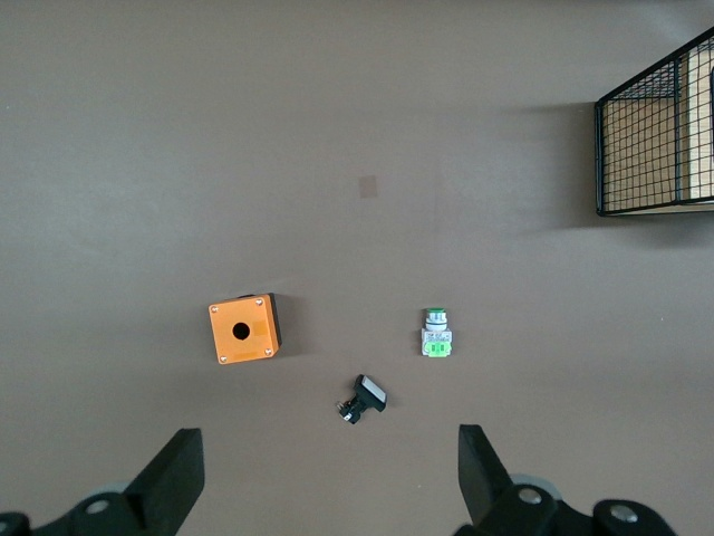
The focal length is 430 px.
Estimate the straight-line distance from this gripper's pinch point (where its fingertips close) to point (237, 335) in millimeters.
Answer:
414

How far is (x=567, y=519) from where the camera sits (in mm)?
101

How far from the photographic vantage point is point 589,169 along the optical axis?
1.948 feet

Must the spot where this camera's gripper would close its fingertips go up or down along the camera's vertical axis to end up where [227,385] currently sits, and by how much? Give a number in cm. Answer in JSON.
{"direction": "down", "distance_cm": 9.7}

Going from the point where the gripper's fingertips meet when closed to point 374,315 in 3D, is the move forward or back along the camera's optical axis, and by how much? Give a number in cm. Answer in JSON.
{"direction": "forward", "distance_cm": 44.0}

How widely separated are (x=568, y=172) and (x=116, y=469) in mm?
765

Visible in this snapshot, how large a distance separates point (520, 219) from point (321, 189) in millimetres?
277

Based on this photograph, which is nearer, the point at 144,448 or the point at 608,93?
the point at 608,93

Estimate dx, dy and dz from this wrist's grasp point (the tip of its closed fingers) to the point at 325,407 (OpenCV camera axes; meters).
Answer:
(-0.040, 0.128, 0.448)

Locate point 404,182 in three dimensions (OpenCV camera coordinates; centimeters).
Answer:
(6.0, -12.4, 59.3)

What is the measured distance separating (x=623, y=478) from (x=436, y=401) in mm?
296

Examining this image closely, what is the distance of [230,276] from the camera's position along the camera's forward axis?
600 millimetres

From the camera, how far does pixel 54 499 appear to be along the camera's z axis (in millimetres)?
618

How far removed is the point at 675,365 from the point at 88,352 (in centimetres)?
83.3

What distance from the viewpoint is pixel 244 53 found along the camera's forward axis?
1.910 feet

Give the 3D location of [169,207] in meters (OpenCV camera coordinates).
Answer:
(-0.264, -0.091, 0.594)

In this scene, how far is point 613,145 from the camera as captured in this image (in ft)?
1.892

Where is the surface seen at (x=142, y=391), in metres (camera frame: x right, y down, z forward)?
(-0.310, 0.168, 0.610)

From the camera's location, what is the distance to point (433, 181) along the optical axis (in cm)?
59.4

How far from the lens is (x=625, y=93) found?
21.76 inches

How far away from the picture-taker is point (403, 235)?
59.8cm

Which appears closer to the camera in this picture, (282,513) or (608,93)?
(608,93)

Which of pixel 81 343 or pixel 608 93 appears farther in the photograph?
pixel 81 343

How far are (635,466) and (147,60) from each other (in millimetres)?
891

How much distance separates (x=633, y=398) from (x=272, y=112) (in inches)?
25.46
